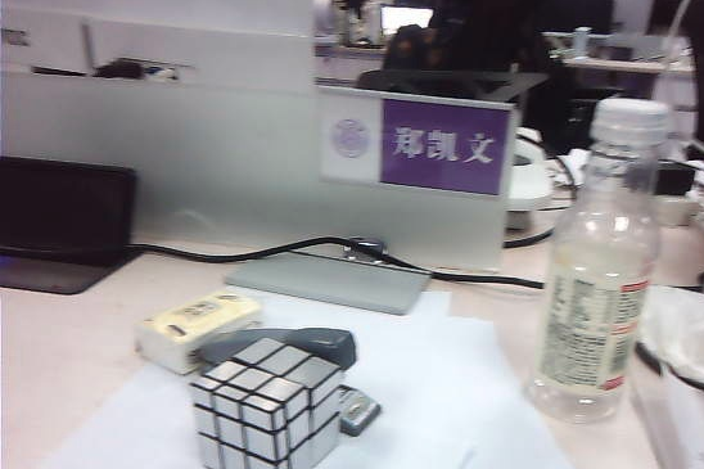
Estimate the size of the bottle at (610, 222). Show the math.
True span ≈ 20.4 cm
Edge pixels: (560, 417), (642, 100)
Span in pixels = √((642 − 560)² + (417 − 100)²) = 327 px
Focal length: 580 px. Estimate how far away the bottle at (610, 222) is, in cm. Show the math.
Depth = focal length × true span ÷ span in pixels = 580 × 20.4 ÷ 327 = 36.2 cm
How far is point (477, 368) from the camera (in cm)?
44.7
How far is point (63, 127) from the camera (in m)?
0.611
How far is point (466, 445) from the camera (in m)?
0.367
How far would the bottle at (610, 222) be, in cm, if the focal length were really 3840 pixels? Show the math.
Depth = focal length × true span ÷ span in pixels = 3840 × 20.4 ÷ 327 = 239.6 cm
